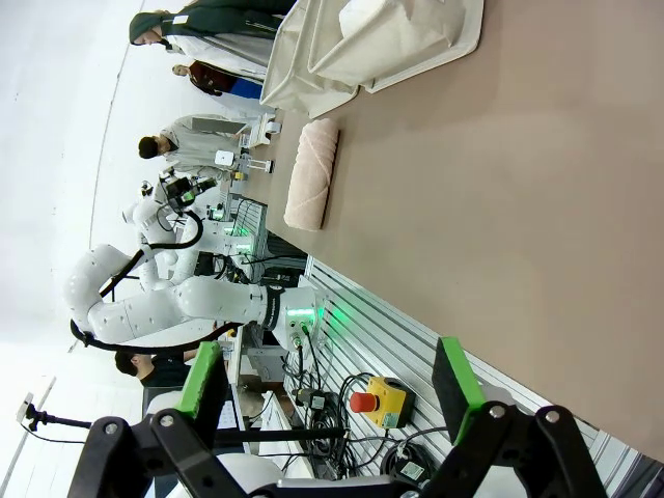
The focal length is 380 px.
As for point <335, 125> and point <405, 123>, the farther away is point <335, 125>.
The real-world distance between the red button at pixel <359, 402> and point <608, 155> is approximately 538 millimetres.
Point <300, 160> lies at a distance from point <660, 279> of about 620 millimetres.
